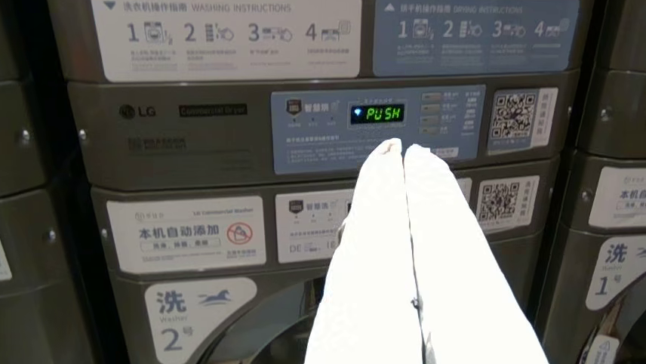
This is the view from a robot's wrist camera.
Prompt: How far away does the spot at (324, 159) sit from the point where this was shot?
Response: roughly 64.0cm

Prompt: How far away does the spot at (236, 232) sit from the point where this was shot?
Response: roughly 66.5cm

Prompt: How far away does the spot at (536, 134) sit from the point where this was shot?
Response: roughly 70.0cm

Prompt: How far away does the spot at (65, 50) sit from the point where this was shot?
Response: roughly 56.2cm

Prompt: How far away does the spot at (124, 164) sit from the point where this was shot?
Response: roughly 60.9cm

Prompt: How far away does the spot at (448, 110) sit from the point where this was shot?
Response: roughly 64.6cm

